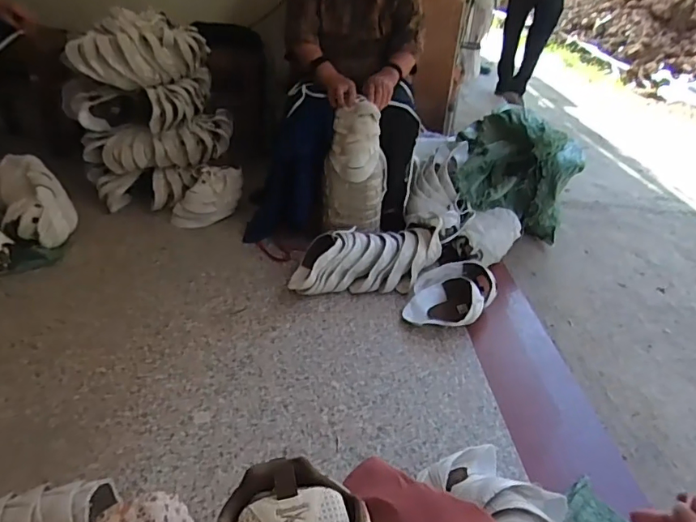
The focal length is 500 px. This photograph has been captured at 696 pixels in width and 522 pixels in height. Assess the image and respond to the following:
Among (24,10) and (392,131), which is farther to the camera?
(24,10)

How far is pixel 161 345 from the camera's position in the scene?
1202 mm

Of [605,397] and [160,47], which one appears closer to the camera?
[605,397]

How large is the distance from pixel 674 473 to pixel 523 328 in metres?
0.483

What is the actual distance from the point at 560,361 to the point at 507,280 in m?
0.383

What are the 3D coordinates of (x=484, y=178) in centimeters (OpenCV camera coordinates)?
(48.7, -29.4, 176.6)

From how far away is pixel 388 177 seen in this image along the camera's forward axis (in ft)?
5.269

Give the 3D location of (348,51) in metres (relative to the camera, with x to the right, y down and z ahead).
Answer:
(0.002, -0.716, 1.716)

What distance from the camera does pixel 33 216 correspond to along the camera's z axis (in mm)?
1457

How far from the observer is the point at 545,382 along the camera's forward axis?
1234mm

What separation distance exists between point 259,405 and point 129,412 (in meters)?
0.258

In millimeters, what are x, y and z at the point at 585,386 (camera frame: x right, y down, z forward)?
(568, 299, 1169)

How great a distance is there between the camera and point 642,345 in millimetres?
1409

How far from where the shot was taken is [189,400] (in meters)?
1.074

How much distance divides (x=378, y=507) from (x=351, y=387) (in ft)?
2.319

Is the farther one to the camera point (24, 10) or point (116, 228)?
point (24, 10)

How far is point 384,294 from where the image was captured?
4.671ft

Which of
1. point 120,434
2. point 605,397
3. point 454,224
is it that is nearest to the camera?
point 120,434

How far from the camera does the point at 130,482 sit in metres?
0.903

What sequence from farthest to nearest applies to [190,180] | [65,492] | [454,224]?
[190,180], [454,224], [65,492]

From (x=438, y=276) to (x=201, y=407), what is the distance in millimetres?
704

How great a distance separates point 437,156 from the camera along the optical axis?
1.751 metres

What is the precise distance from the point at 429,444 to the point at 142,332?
0.721m
